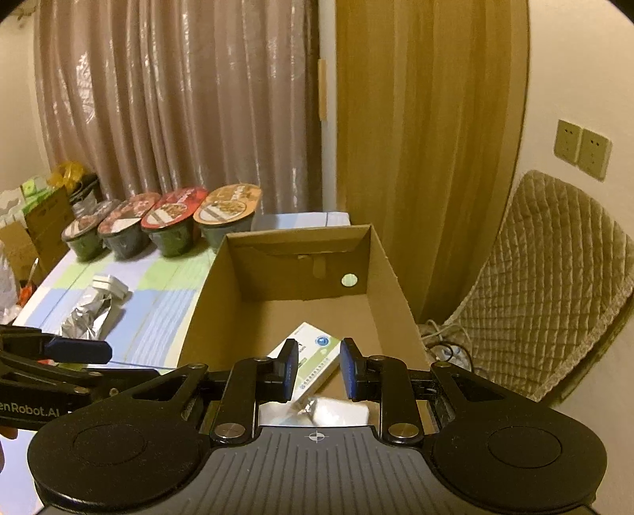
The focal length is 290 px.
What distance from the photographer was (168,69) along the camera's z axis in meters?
1.098

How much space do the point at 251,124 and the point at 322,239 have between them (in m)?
1.200

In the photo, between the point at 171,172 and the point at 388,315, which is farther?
the point at 171,172

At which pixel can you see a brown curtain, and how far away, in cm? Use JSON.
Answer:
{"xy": [178, 99], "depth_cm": 122.6}

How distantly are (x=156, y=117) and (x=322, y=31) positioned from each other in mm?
912

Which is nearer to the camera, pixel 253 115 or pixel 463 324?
pixel 463 324

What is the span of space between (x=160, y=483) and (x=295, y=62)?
1.497 meters

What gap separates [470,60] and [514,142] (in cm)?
25.0

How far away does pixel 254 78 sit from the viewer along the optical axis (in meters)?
1.182

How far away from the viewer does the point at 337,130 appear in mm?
611

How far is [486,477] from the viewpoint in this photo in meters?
0.038

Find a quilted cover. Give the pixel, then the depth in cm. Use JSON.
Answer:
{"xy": [555, 285], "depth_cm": 46.0}

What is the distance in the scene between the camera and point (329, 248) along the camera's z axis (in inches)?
16.68

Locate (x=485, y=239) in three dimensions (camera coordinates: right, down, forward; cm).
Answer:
(51.2, -10.9, 78.6)

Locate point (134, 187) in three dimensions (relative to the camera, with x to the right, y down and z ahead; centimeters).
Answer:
(-103.4, -50.4, 142.4)

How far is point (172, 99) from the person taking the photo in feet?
3.936

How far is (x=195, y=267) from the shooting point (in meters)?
0.565

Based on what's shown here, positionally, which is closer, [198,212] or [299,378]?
[299,378]

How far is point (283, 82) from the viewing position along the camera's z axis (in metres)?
1.197
